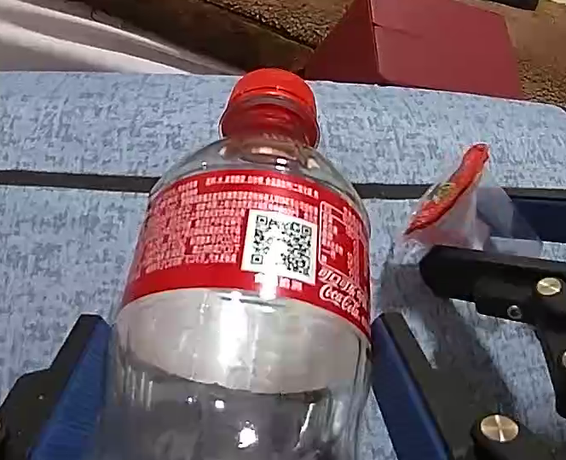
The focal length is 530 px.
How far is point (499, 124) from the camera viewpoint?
0.226 metres

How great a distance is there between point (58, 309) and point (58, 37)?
0.686ft

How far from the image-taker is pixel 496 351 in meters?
0.159

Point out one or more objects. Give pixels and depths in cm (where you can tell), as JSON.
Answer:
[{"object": "empty clear plastic bottle", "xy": [245, 369]}, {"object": "bag", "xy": [449, 198], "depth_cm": 14.8}]

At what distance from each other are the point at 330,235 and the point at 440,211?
0.168 ft

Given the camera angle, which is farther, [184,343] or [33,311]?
[33,311]

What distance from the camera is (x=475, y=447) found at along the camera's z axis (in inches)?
2.98

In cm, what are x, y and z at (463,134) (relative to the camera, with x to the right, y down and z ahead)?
(7.9, -4.0, 21.6)

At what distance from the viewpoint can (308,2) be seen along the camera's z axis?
13.37 inches

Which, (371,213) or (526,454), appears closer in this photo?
(526,454)

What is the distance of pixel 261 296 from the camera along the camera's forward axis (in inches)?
3.79

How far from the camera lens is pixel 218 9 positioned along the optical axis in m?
0.316

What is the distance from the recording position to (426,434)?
8.2 centimetres

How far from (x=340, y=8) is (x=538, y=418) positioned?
0.295 metres

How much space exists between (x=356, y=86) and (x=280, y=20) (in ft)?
0.408

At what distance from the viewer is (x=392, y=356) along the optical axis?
10.4 cm

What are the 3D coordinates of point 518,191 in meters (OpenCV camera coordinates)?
(0.070, -0.010, 0.145)

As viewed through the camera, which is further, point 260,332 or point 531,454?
point 260,332
